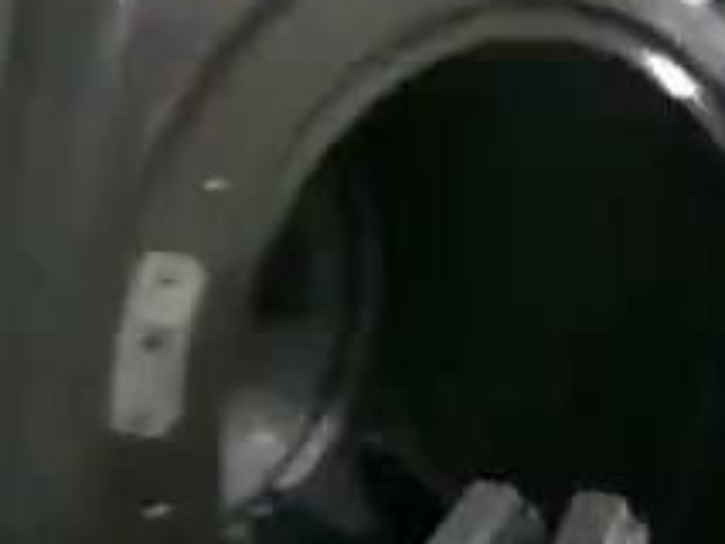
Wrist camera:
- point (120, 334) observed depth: 472 mm
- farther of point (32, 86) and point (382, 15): Point (382, 15)
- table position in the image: Not found
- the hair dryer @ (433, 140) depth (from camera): Not found
